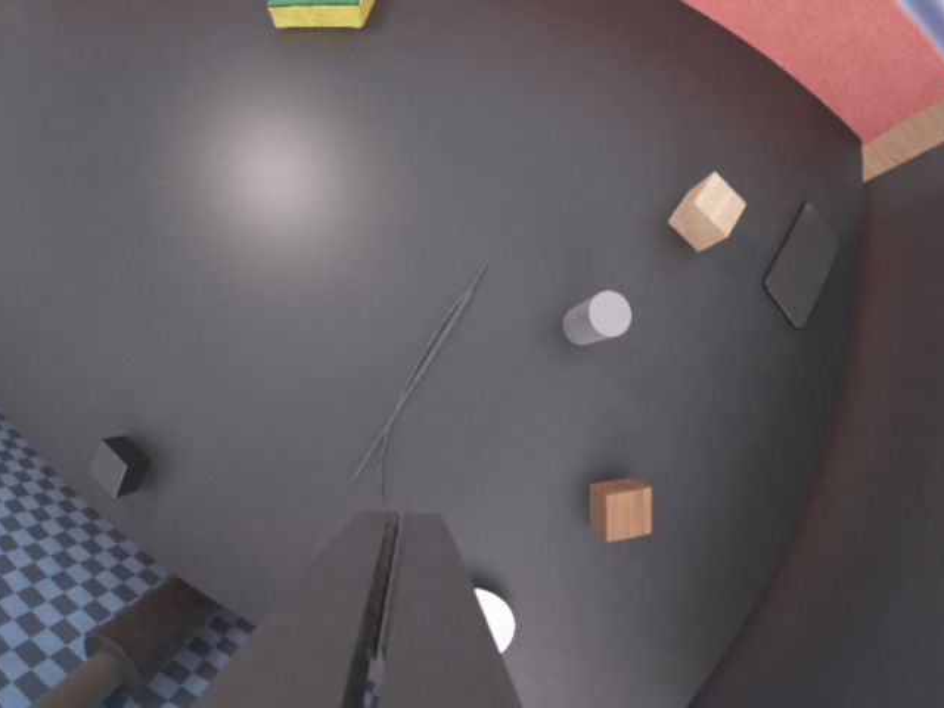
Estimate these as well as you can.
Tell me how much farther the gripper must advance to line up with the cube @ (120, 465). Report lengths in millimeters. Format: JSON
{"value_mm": 176}
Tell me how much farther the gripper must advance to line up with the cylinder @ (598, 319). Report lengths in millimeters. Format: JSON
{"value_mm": 208}
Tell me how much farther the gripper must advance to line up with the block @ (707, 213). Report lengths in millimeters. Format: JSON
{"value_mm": 262}
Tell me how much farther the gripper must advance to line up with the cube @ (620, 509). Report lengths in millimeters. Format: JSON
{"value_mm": 183}
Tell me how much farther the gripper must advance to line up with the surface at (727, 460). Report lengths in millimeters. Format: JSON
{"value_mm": 231}
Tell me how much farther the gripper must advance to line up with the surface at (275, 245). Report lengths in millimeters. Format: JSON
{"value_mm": 286}
